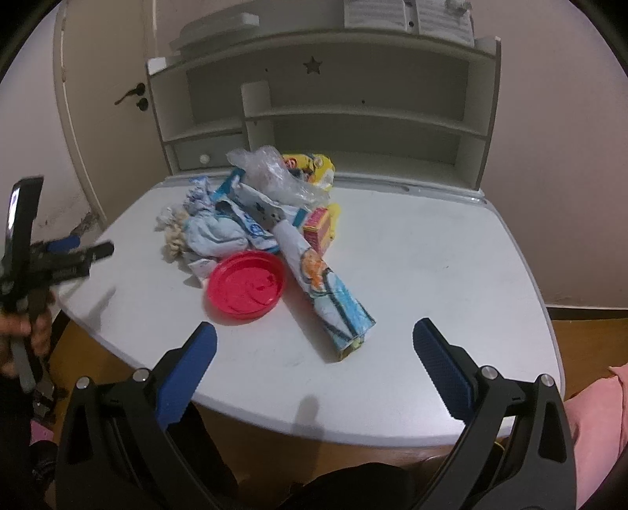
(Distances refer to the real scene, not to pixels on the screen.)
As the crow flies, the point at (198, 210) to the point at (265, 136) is 0.329 m.
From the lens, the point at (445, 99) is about 0.407 m away.
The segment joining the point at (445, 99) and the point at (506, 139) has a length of 0.220 m.
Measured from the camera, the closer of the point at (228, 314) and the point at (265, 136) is the point at (228, 314).
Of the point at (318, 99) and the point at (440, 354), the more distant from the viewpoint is the point at (318, 99).
